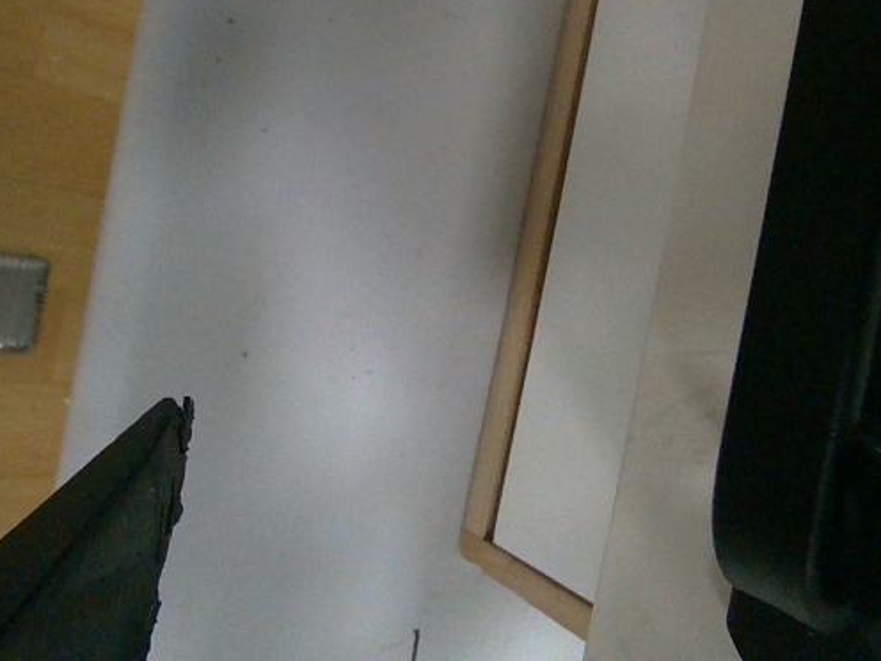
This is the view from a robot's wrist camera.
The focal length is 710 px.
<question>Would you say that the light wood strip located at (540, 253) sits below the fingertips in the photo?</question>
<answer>No.</answer>
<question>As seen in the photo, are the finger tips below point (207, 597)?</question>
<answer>No.</answer>
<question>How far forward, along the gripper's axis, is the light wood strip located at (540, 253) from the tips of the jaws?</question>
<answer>Roughly 19 centimeters.</answer>
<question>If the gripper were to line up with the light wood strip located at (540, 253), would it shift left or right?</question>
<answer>Confirmed: right.</answer>
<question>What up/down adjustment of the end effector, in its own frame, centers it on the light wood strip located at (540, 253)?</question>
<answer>It's 9 centimeters down.</answer>
